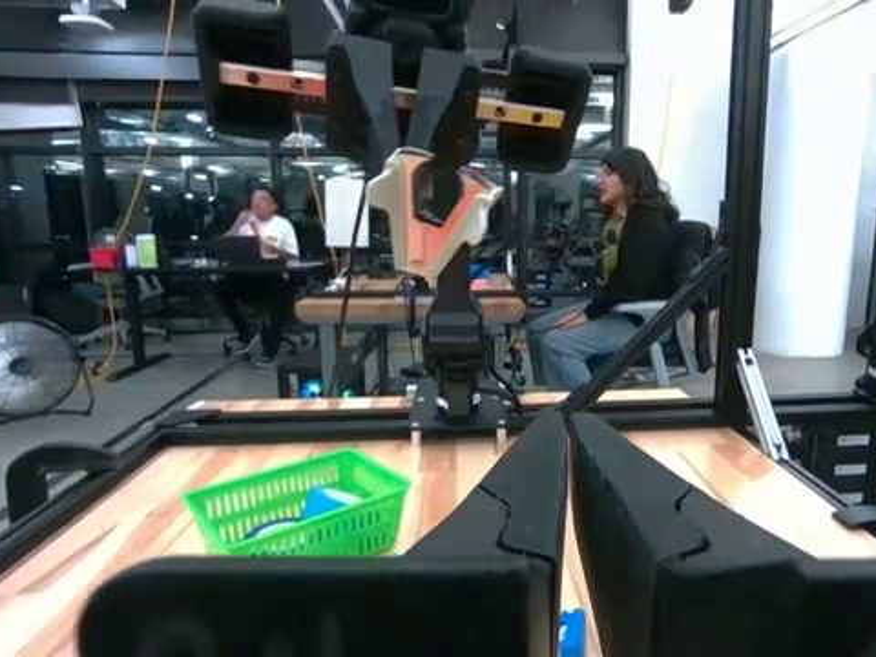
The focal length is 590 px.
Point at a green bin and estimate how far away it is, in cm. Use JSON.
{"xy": [261, 499], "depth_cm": 51.0}
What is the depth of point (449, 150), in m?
0.30
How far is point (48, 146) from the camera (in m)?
4.65
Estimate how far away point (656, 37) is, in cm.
485.2
